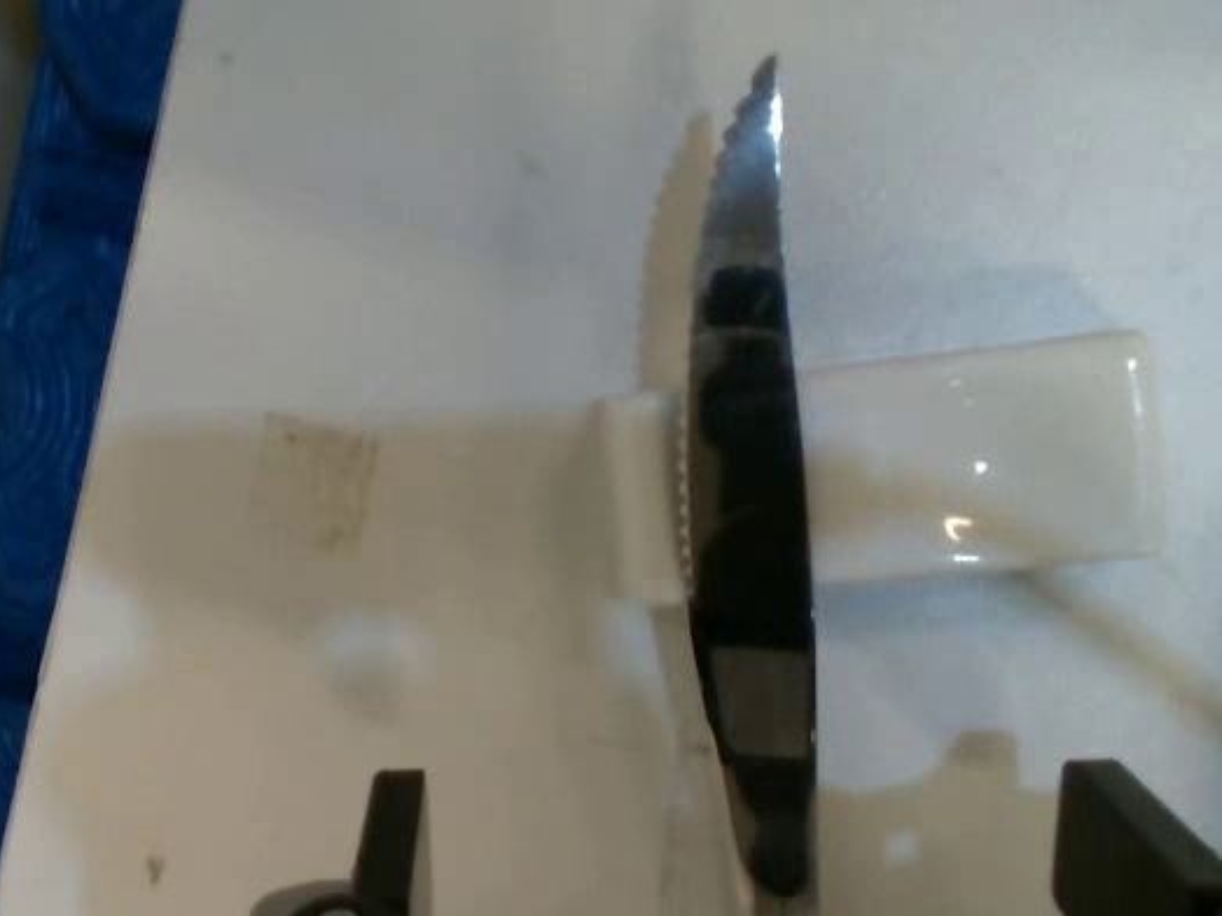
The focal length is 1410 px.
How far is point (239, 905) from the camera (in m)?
0.23
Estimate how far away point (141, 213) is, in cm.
22.7
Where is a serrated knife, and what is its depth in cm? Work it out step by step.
Location: (751, 468)
Opposite edges: (682, 550), (808, 543)
Apparent span = √((808 − 682)² + (550 − 543)²) = 126 px
Real span ≈ 1.7 cm
Depth = focal length × real span / apparent span = 1410 × 1.7 / 126 = 19.0 cm
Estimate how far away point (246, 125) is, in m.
0.22
